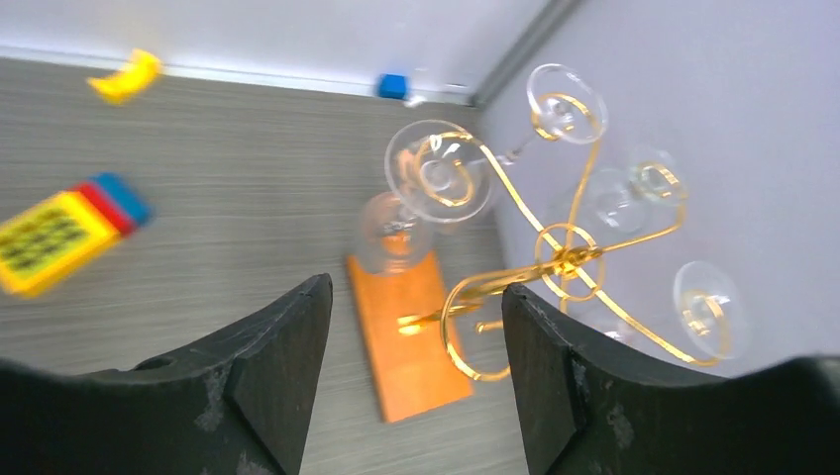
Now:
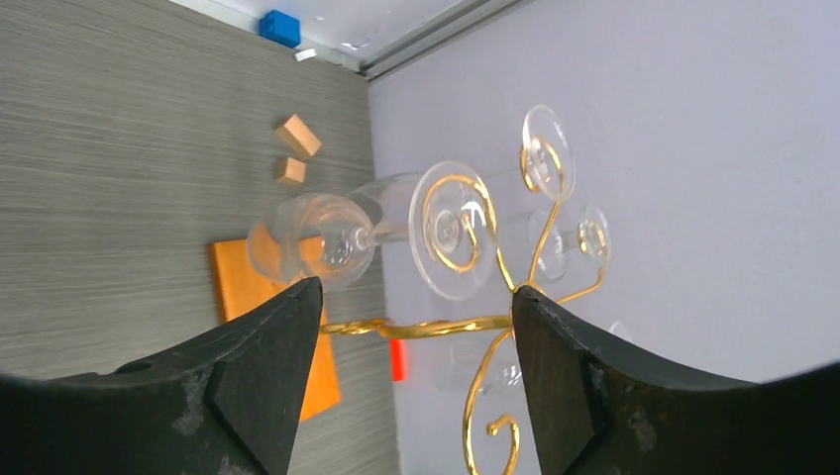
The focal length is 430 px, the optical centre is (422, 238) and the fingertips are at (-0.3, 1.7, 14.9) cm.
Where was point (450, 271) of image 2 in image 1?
[446, 206]
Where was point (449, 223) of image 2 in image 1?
[437, 168]
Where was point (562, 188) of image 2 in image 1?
[592, 130]
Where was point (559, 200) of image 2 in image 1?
[591, 143]
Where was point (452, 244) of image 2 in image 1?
[444, 184]
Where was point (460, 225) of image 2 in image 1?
[449, 167]
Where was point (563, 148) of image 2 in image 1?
[586, 94]
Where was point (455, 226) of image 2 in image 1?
[444, 169]
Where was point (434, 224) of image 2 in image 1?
[421, 170]
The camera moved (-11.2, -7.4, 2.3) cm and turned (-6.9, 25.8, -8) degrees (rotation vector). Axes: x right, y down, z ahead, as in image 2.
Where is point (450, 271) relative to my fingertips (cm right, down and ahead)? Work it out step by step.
In image 1: (446, 206)
Lens distortion: small
With the camera's turn undone = (446, 206) rotated by (6.9, -25.8, 8) degrees = (251, 137)
Disparity in x = 251 - 450 = -199 px
Pixels from centre = 251 - 422 = -171 px
Depth = (focal length × move right - pixels from centre × move ahead) / disparity = (430 × (-11.2) - (-171) × 2.3) / (-199) = (-4816 - (-393.3)) / (-199) = -4422.7 / (-199) = 22.2 cm
Right of the camera = (x - centre x) × depth / focal length = (450 - 422) × 22.2 / 430 = 1.4 cm
Down from the camera = (y - centre y) × depth / focal length = (271 - 238) × 22.2 / 430 = 1.7 cm
From the fingertips = (right, down, depth) - fingertips = (1.4, 1.7, 22.2) - (-0.3, 1.7, 14.9) = (1.7, 0.0, 7.3) cm
Between the fingers? no
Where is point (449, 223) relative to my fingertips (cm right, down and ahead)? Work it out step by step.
In image 1: (437, 168)
Lens distortion: small
With the camera's turn undone = (437, 168) rotated by (6.9, -25.8, 8) degrees = (246, 92)
Disparity in x = 246 - 449 = -203 px
Pixels from centre = 246 - 422 = -176 px
Depth = (focal length × move right - pixels from centre × move ahead) / disparity = (430 × (-11.2) - (-176) × 2.3) / (-203) = (-4816 - (-404.8)) / (-203) = -4411.2 / (-203) = 21.7 cm
Right of the camera = (x - centre x) × depth / focal length = (449 - 422) × 21.7 / 430 = 1.4 cm
Down from the camera = (y - centre y) × depth / focal length = (223 - 238) × 21.7 / 430 = -0.8 cm
From the fingertips = (right, down, depth) - fingertips = (1.4, -0.8, 21.7) - (-0.3, 1.7, 14.9) = (1.7, -2.5, 6.8) cm
Between the fingers? no
